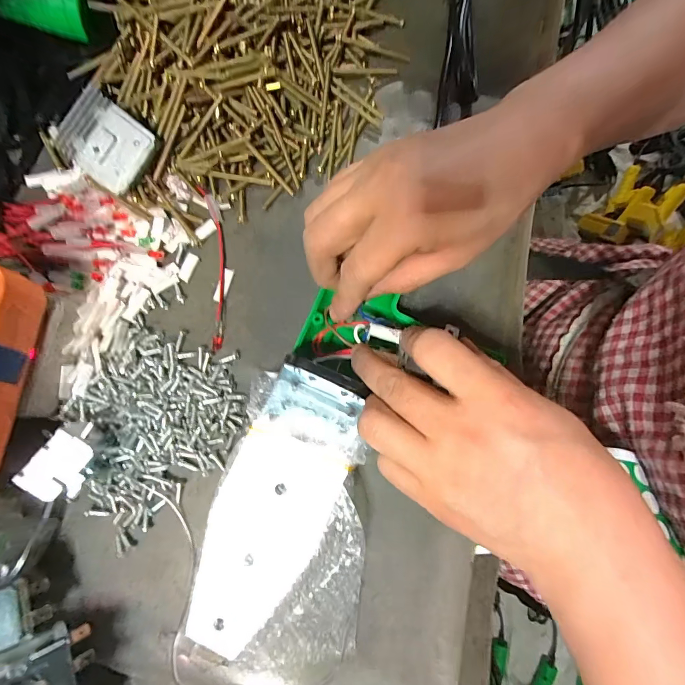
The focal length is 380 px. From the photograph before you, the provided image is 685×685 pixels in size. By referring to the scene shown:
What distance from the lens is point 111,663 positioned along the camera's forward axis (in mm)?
212

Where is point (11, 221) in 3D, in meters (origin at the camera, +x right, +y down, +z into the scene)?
(-0.231, -0.084, 0.267)

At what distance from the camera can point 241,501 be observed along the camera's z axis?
0.677ft

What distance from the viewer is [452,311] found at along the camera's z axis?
0.253 metres

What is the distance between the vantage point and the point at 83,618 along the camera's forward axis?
0.219m

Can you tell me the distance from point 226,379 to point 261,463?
2.47 inches

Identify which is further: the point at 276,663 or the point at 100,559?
the point at 100,559

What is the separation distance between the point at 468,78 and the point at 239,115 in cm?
15.6

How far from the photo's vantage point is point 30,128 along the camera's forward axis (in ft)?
0.924

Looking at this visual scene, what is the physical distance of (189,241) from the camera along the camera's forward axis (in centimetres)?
26.2

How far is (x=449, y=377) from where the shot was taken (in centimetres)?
16.4

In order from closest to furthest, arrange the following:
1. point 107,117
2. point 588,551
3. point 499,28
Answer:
point 588,551 < point 107,117 < point 499,28

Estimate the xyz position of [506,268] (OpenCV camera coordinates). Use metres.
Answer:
(0.109, -0.049, 0.252)

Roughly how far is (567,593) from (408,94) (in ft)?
1.053

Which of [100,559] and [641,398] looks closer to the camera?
[641,398]

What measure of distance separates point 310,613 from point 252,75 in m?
0.322

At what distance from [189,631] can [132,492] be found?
0.277ft

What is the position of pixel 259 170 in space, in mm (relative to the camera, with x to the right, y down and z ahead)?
(-59, -122, 273)

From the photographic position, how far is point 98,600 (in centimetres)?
22.2

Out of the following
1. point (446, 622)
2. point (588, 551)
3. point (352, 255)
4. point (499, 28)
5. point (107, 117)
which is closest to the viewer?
point (588, 551)

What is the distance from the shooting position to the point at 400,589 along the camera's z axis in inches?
8.49

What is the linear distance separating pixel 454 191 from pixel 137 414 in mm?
219

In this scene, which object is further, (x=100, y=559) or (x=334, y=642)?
(x=100, y=559)
